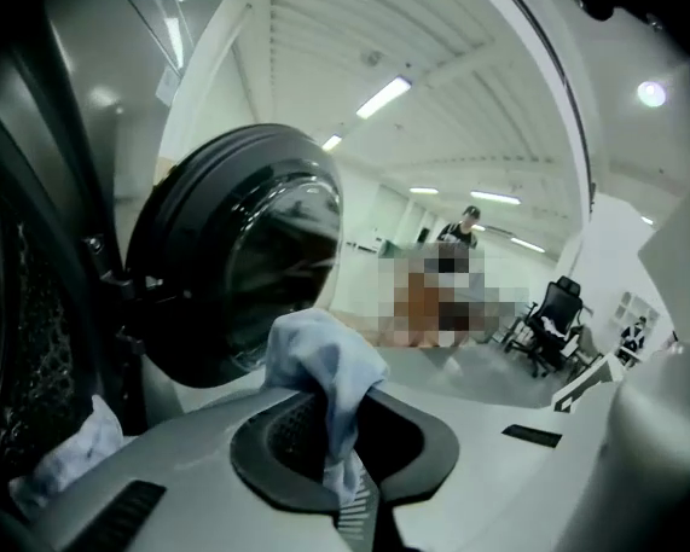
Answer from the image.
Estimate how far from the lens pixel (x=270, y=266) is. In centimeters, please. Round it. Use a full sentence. The camera sees pixel (x=270, y=266) at a depth of 24 cm.
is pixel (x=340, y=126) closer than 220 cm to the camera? No.
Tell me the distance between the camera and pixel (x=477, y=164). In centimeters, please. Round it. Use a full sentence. The depth at pixel (x=477, y=164) is 276 cm.
